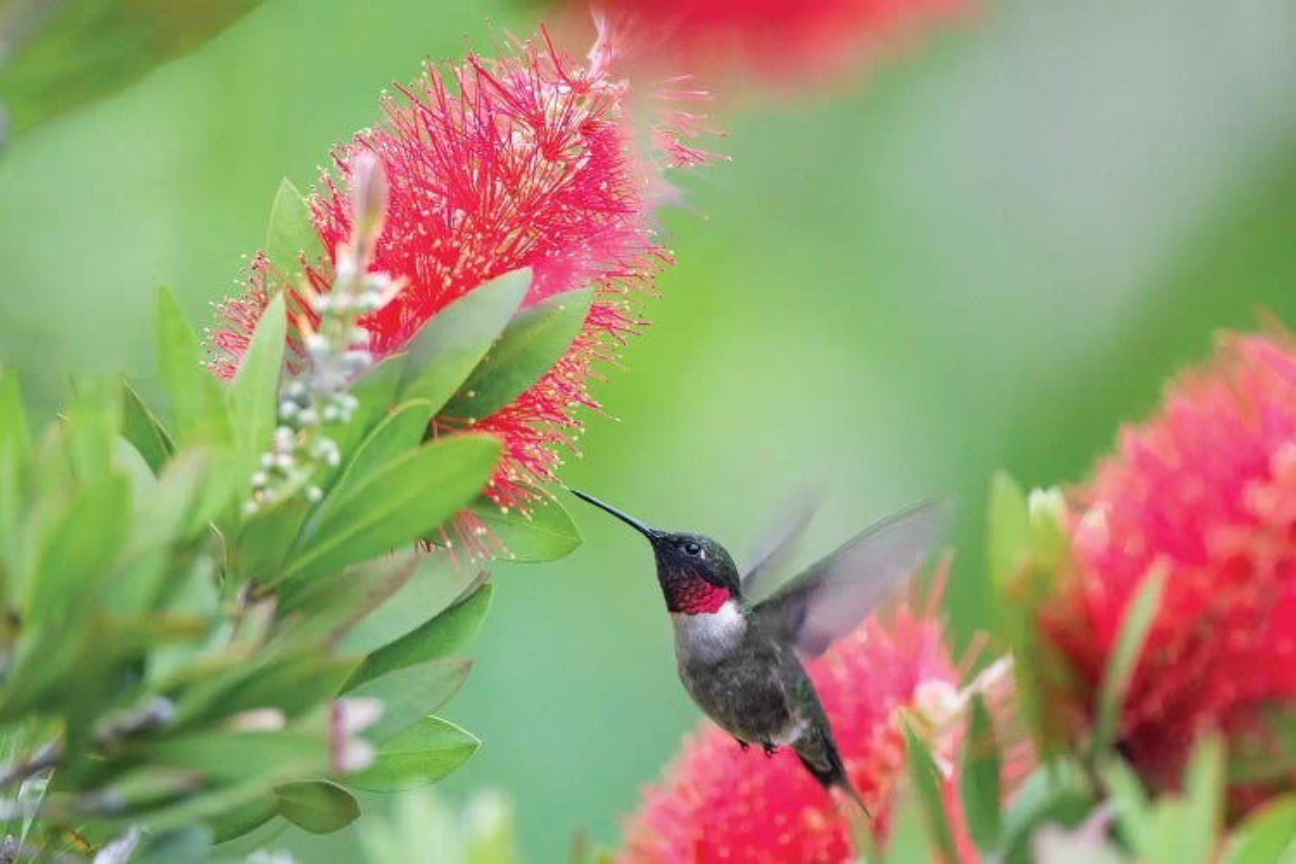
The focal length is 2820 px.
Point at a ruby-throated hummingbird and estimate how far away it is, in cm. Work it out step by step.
Pixel: (776, 624)
Edge pixels: (686, 686), (942, 507)
Span in pixels = √((942 − 686)² + (686 − 507)²) = 312 px
Real span ≈ 5.7 cm
Distance = focal length × real span / span in pixels = 2820 × 5.7 / 312 = 51.5 cm
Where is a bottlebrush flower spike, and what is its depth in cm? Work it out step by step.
Pixel: (500, 218)
Edge pixels: (463, 534), (598, 42)
Span in pixels = √((598 − 463)² + (534 − 42)²) = 510 px
Real span ≈ 7.6 cm
Distance = focal length × real span / span in pixels = 2820 × 7.6 / 510 = 42.0 cm
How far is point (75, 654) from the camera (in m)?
0.33
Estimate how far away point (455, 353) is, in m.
0.38
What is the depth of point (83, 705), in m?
0.33
